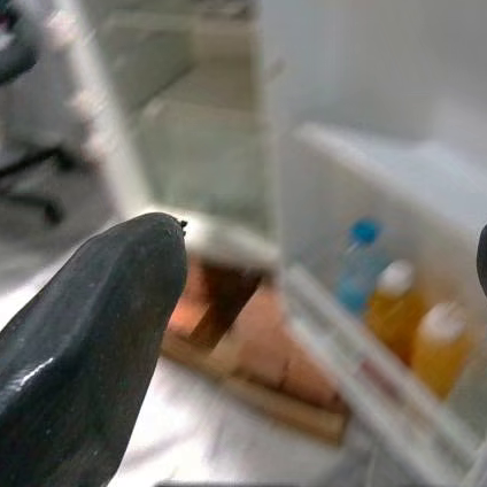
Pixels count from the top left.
**Question:** How much jaw opening does the white cap located at (396, 279) require?
**Answer:** About 44 millimetres

**Question:** Report the depth value at the white cap located at (396, 279).
**Answer:** About 508 millimetres

